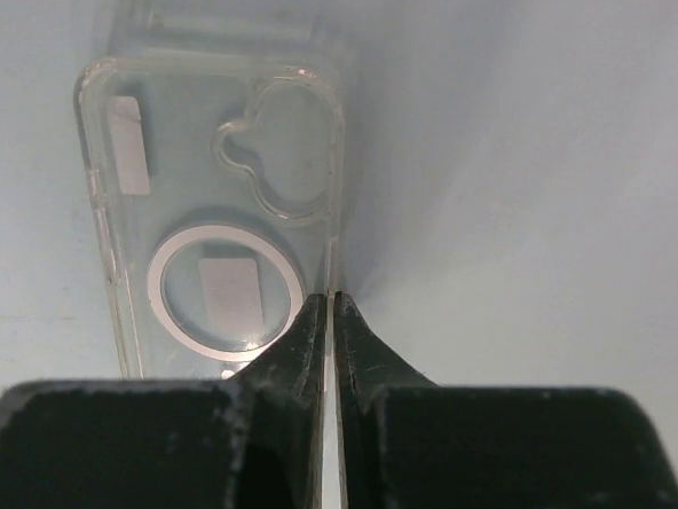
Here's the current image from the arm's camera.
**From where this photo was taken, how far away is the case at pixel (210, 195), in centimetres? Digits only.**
14.1

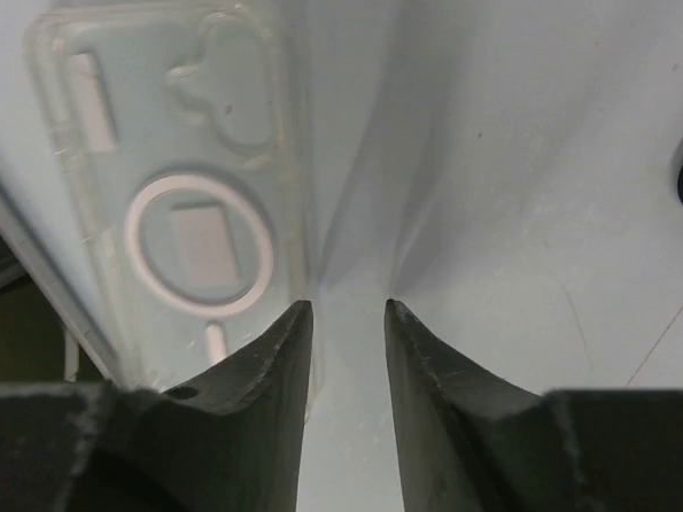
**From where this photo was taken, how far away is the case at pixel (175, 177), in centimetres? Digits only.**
15.3

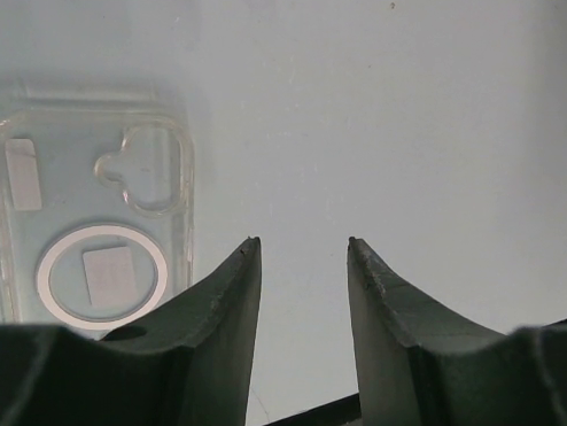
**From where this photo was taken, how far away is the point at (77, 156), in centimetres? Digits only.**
18.7

